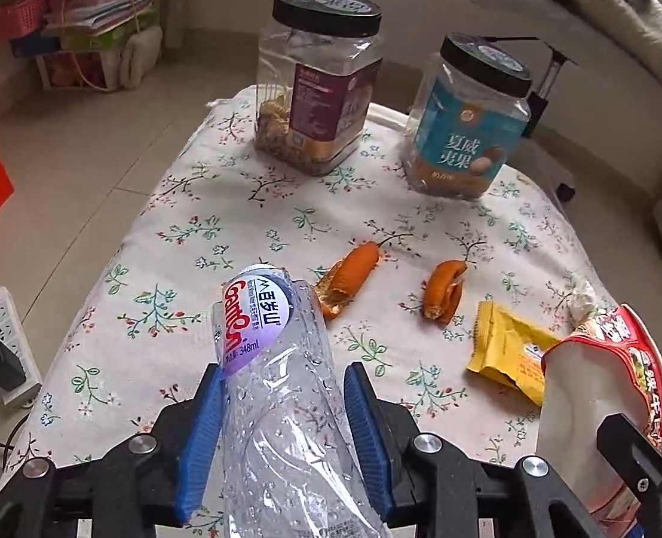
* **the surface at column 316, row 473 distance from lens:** 3.9 in
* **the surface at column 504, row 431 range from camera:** 9.4 in
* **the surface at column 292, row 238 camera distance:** 12.0 in
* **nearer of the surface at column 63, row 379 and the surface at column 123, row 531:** the surface at column 123, row 531
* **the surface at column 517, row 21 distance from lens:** 17.1 in
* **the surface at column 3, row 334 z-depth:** 15.3 in
